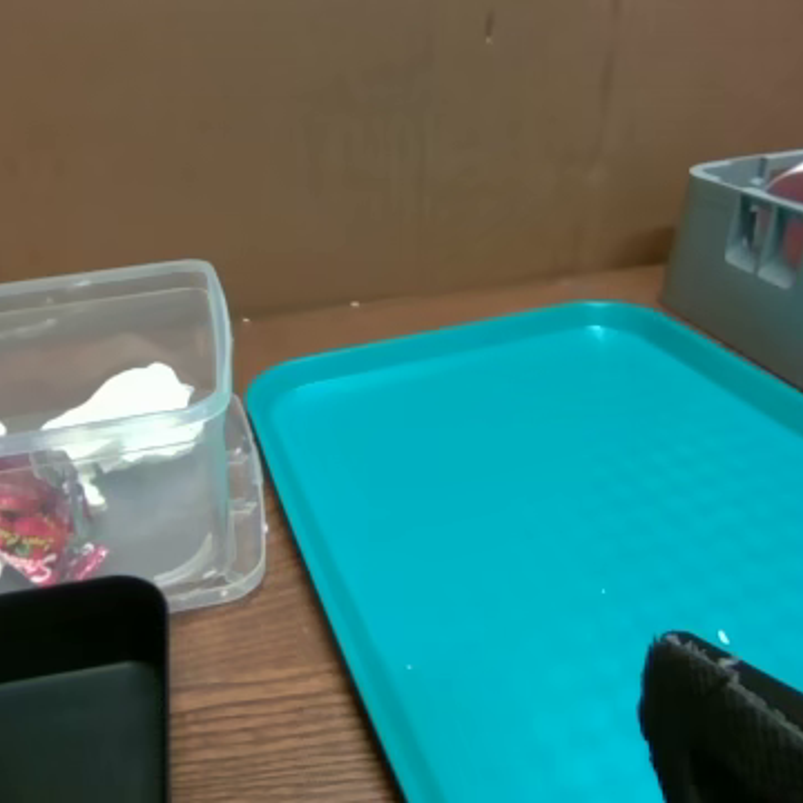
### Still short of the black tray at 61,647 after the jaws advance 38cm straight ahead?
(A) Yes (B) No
(B) No

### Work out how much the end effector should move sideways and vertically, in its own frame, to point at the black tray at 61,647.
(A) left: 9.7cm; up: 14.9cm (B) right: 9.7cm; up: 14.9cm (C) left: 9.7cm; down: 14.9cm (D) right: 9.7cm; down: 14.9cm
(C) left: 9.7cm; down: 14.9cm

